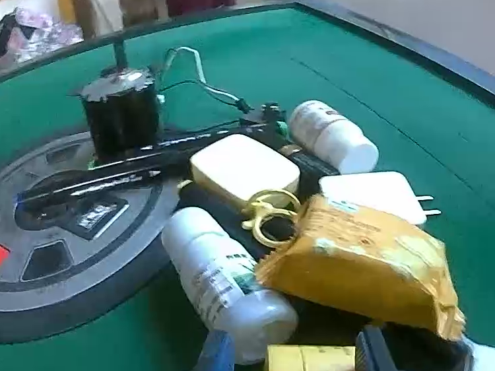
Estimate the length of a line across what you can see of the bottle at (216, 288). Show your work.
Real size ≈ 3.2 cm
Endpoints: (194, 307), (252, 258)
Size in the image = √((252 - 194)² + (307 - 258)²) = 76 px
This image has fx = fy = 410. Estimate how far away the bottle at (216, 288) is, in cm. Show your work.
Depth = focal length × real size / size in the image = 410 × 3.2 / 76 = 17.3 cm
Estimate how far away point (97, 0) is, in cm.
158.0
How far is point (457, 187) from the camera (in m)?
0.255
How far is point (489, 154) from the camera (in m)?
0.284
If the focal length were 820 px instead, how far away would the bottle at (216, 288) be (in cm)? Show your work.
Depth = focal length × real size / size in the image = 820 × 3.2 / 76 = 34.5 cm
